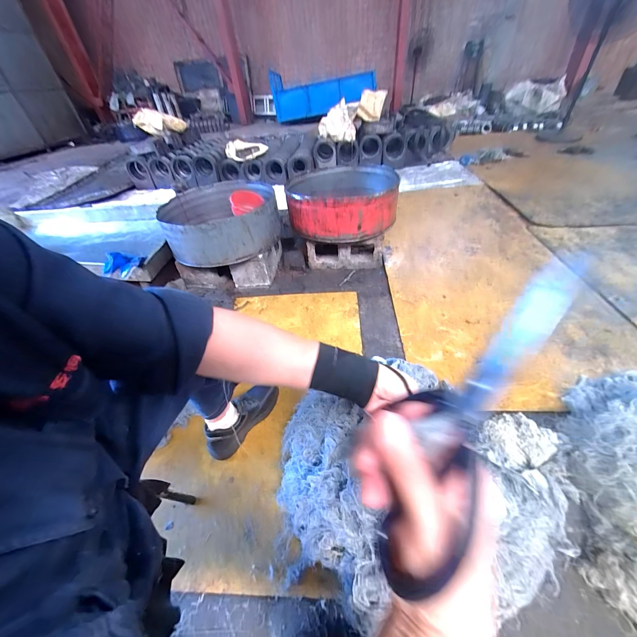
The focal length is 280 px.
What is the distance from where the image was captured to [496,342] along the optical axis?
1.009 meters

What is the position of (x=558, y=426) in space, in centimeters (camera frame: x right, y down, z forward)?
(64.6, 29.2, 74.4)

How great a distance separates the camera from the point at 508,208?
5.669 ft

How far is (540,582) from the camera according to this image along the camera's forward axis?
1.641 feet

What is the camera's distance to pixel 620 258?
50.12 inches

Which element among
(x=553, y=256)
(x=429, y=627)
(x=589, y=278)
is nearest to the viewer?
(x=429, y=627)

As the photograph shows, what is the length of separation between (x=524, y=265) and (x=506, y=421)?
908mm

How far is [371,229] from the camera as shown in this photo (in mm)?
1254

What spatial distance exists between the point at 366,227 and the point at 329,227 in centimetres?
17.0

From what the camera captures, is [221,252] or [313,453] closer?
[313,453]

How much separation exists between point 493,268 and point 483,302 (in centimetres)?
27.3

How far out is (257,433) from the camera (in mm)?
836

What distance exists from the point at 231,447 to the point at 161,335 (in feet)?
2.002

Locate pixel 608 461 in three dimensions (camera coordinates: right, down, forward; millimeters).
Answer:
(639, 315, 609)

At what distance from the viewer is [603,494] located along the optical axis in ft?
1.946

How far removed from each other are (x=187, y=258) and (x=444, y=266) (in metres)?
1.216

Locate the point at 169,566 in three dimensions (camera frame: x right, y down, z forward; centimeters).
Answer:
(-23.9, 39.9, 44.3)

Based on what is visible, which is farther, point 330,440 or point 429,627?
point 330,440

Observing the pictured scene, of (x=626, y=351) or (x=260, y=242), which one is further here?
(x=260, y=242)

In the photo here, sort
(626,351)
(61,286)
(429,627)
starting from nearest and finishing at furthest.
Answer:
(429,627), (61,286), (626,351)

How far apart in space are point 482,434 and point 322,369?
0.618 m

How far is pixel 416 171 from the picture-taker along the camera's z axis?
2.433m

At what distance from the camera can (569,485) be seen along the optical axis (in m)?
0.638
